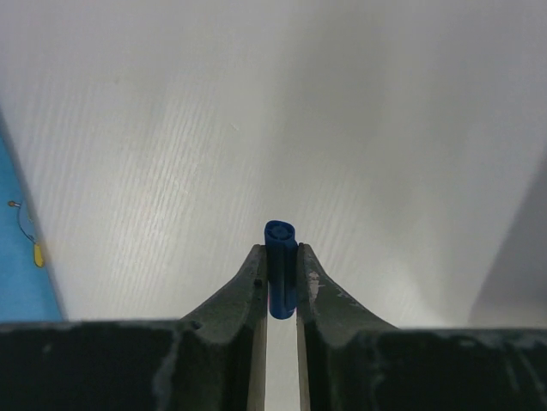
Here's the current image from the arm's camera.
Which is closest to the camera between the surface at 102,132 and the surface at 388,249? surface at 102,132
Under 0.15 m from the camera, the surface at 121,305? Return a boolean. false
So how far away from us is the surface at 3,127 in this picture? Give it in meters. 0.225
